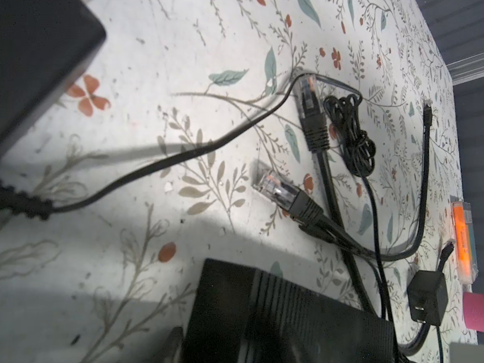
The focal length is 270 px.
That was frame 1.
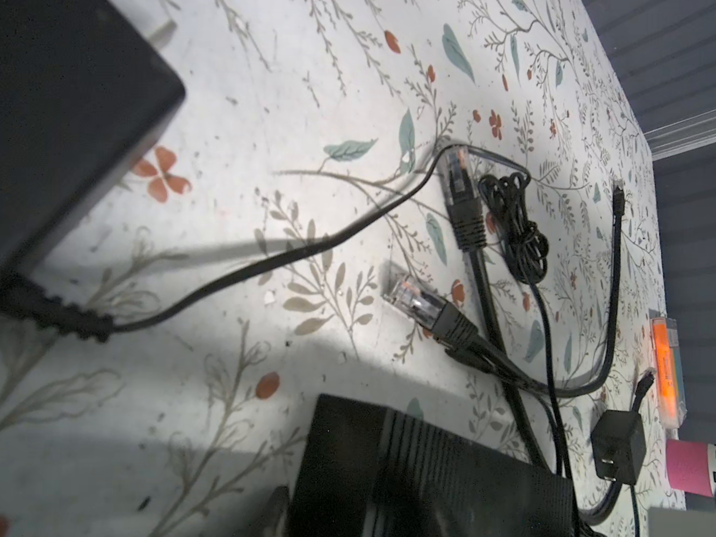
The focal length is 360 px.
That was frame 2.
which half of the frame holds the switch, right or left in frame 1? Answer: right
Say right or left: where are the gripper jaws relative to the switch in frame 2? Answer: left
